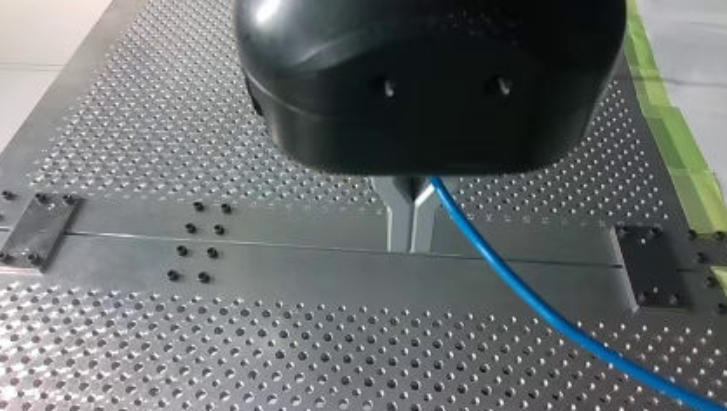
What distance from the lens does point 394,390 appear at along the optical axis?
1.463 feet

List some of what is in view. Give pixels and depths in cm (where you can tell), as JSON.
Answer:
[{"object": "table", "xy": [169, 345], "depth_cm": 47.4}, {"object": "cable", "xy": [522, 289]}]

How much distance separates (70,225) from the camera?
0.562 m

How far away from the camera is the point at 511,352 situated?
47.0 centimetres

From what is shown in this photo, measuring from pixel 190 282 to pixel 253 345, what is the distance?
9.6 centimetres

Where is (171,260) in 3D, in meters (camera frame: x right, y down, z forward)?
(-0.192, 0.055, 0.534)

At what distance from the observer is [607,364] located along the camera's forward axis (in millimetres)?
463

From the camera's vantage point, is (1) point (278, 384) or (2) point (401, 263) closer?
(1) point (278, 384)

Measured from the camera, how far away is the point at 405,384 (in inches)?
17.72

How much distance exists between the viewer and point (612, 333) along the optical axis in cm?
48.3

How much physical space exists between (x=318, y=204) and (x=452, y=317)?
7.63 inches

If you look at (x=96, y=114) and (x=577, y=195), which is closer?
(x=577, y=195)

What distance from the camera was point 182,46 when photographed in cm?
78.7

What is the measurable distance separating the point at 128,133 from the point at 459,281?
44.1 cm

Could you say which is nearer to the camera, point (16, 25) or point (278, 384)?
point (278, 384)

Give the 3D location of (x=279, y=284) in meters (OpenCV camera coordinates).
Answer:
(-0.082, 0.077, 0.515)

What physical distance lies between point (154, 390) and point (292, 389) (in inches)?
4.60

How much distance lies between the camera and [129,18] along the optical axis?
83.4 cm
